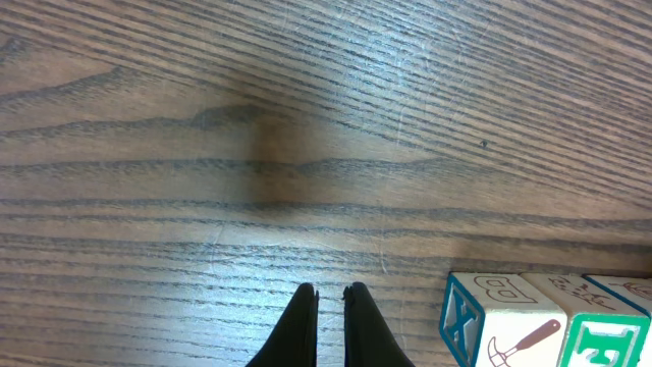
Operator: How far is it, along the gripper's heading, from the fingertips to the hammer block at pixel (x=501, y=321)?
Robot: 0.9 cm.
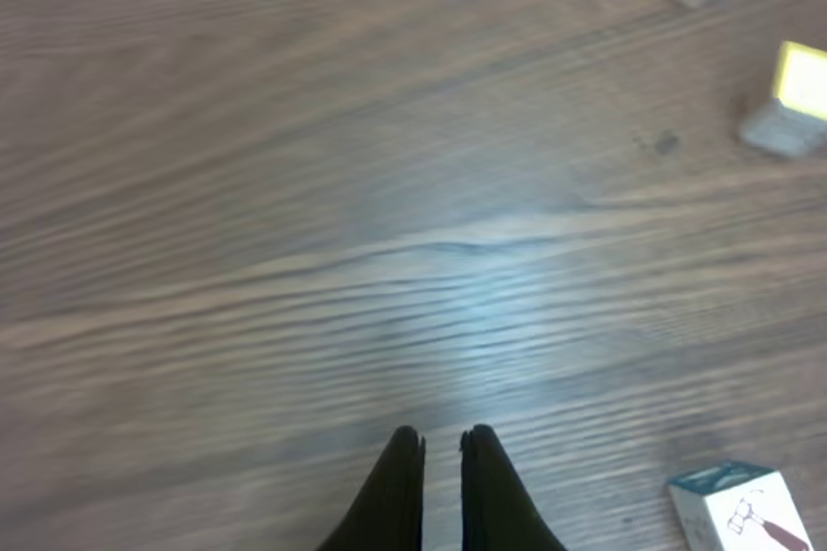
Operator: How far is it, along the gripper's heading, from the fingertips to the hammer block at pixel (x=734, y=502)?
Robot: 4.5 cm.
